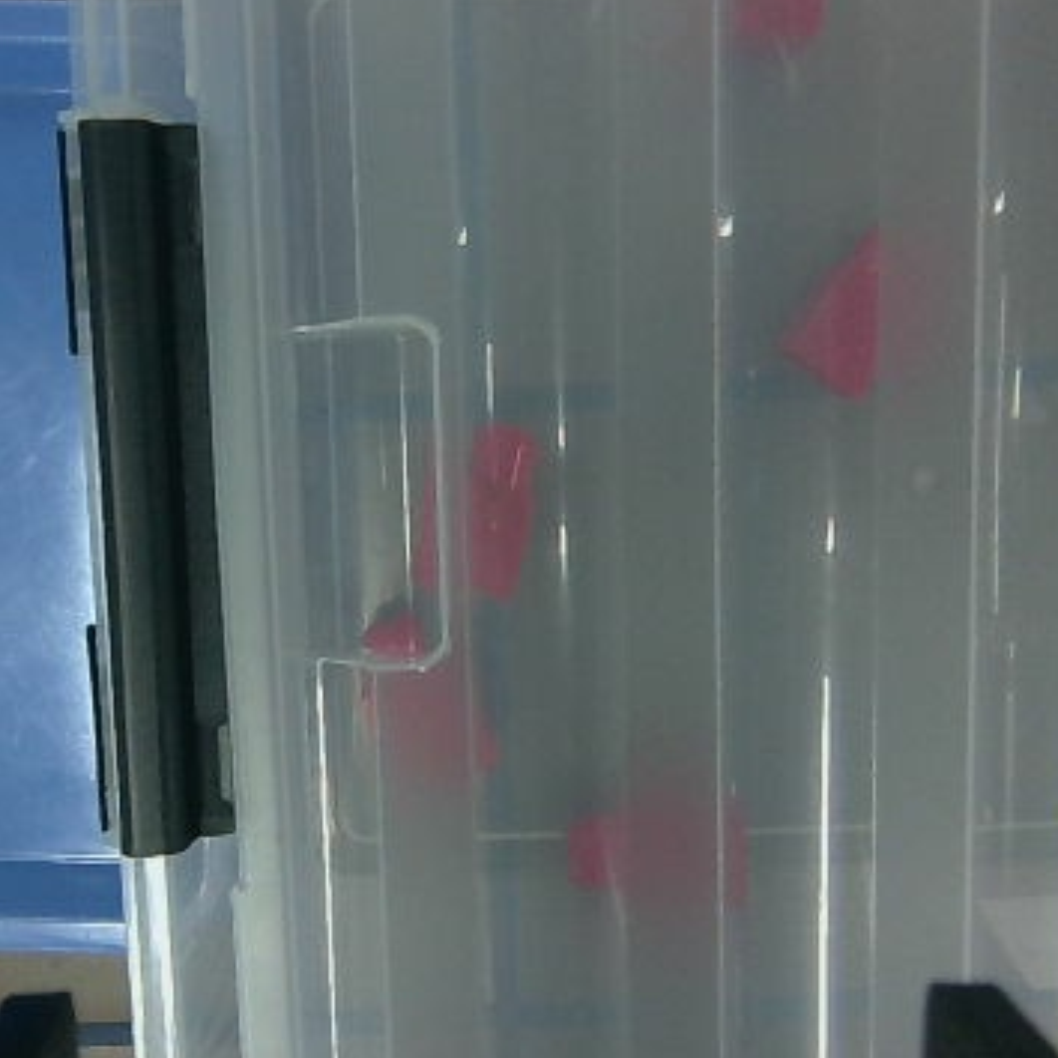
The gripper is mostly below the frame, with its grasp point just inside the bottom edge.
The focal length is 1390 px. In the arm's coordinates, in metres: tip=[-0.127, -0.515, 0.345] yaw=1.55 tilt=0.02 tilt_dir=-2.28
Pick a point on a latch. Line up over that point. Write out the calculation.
Latch: pixel (153, 485)
Where the gripper would land: (440, 581)
Gap right in the image ≈ -0.069 m
Gap up in the image ≈ 0.050 m
Image right, in the arm's axes = (cos(yaw), sin(yaw)) = (cos(1.55), sin(1.55)) = (0.021, 1.000)
Image up, in the arm's axes = (-sin(yaw), cos(yaw)) = (-1.000, 0.021)
Move = gap right × image right + gap up × image up = -0.069 × (0.021, 1.000) + 0.050 × (-1.000, 0.021) = (-0.051, -0.068) m
New position = tip + move = (-0.127, -0.515) + (-0.051, -0.068) = (-0.178, -0.583) m
Length of the move = √((-0.051)² + (-0.068)²) = 0.085 m
Lined up already (within 0.02 m)? 0.085 ≥ 0.02, so no
